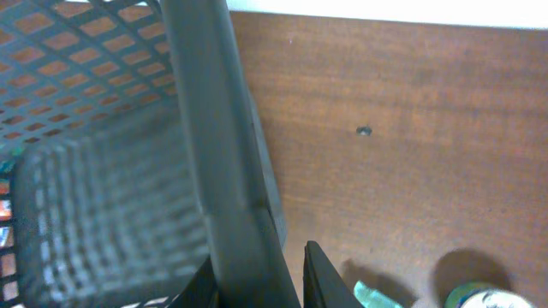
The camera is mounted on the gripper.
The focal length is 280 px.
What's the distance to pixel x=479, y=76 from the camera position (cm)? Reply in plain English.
The camera depth at pixel x=479, y=76 is 31.4 centimeters.

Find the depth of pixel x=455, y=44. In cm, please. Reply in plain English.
Pixel x=455, y=44 is at a depth of 32.4 centimeters.

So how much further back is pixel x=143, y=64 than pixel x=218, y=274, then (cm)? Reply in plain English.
Along the optical axis, pixel x=143, y=64 lies beyond pixel x=218, y=274 by 21.5 centimeters.

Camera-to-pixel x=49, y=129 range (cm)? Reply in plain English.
The estimated depth of pixel x=49, y=129 from the camera is 34.7 centimeters.

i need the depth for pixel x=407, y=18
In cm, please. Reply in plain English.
In camera coordinates, pixel x=407, y=18 has a depth of 33.6 centimeters.

